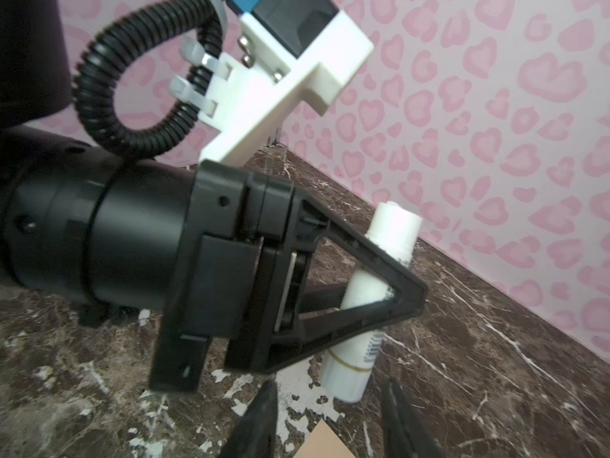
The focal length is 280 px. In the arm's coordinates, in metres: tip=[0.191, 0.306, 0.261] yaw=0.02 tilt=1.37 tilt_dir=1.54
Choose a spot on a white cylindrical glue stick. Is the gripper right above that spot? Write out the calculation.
White cylindrical glue stick: at (348, 359)
Where the gripper would land: below the picture
Gap right in the picture ~ 0.018 m
Gap up in the picture ~ 0.019 m
Picture right, in the arm's axes = (cos(yaw), sin(yaw)) = (cos(0.02), sin(0.02)) = (1.000, 0.020)
Picture up, in the arm's axes = (-sin(yaw), cos(yaw)) = (-0.020, 1.000)
Move = gap right * picture right + gap up * picture up = 0.018 * (1.000, 0.020) + 0.019 * (-0.020, 1.000) = (0.018, 0.019) m
New position = tip + move = (0.191, 0.306) + (0.018, 0.019) = (0.209, 0.325) m
Distance to move = sqrt(0.018**2 + 0.019**2) = 0.026 m
Lined up (within 0.02 m)? 0.026 >= 0.02, so no
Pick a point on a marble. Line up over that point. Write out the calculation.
Marble: at (43, 392)
Where the gripper would land: below the picture
Gap right in the picture ~ -0.224 m
Gap up in the picture ~ 0.069 m
Picture right, in the arm's axes = (cos(yaw), sin(yaw)) = (cos(0.02), sin(0.02)) = (1.000, 0.020)
Picture up, in the arm's axes = (-sin(yaw), cos(yaw)) = (-0.020, 1.000)
Move = gap right * picture right + gap up * picture up = -0.224 * (1.000, 0.020) + 0.069 * (-0.020, 1.000) = (-0.225, 0.065) m
New position = tip + move = (0.191, 0.306) + (-0.225, 0.065) = (-0.034, 0.371) m
Distance to move = sqrt((-0.225)**2 + 0.065**2) = 0.234 m
Lined up already (within 0.02 m)? 0.234 >= 0.02, so no
